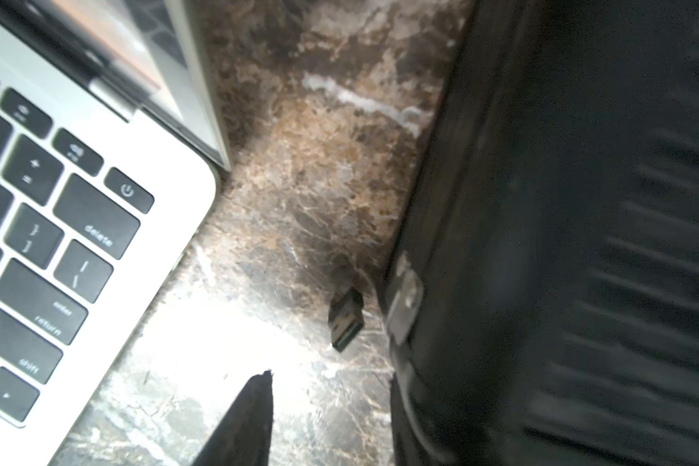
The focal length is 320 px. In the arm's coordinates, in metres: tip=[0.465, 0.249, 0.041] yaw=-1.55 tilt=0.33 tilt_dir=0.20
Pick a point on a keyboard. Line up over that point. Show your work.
Keyboard: at (8, 236)
Where the gripper would land: (332, 350)
Offset right in the picture ≈ -0.109 m
Offset up in the picture ≈ 0.038 m
Picture right, in the arm's axes = (cos(yaw), sin(yaw)) = (cos(-1.55), sin(-1.55)) = (0.021, -1.000)
Picture up, in the arm's axes = (-sin(yaw), cos(yaw)) = (1.000, 0.021)
Move = offset right × picture right + offset up × picture up = -0.109 × (0.021, -1.000) + 0.038 × (1.000, 0.021) = (0.036, 0.110) m
Target = tip + move = (0.465, 0.249) + (0.036, 0.110) = (0.501, 0.359) m
Length of the move = √(0.036² + 0.110²) = 0.116 m
Lined up before the move (within 0.02 m)? 0.116 ≥ 0.02, so no
